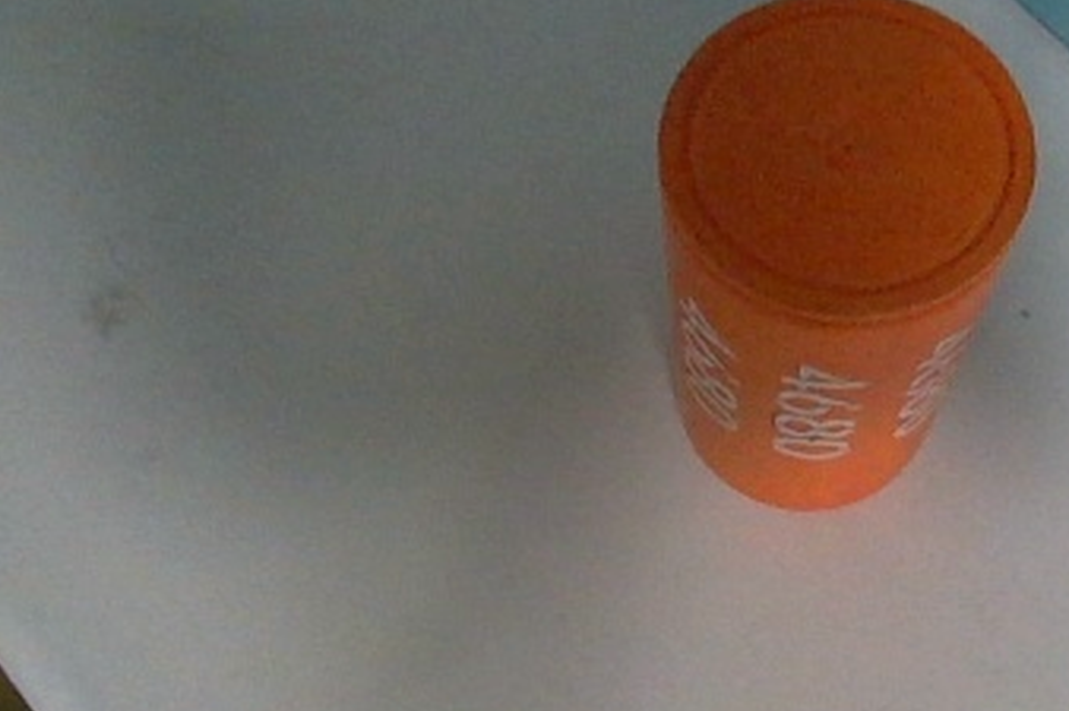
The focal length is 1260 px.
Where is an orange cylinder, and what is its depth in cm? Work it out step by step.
Location: (849, 143)
Endpoints: (662, 176), (979, 312)
Size in pixels = √((979 − 662)² + (312 − 176)²) = 345 px
Physical size ≈ 4.4 cm
Distance from the camera = focal length × physical size ÷ size in pixels = 1260 × 4.4 ÷ 345 = 16.1 cm
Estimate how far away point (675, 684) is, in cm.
22.0
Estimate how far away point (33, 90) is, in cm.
25.5
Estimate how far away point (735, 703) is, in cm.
21.9
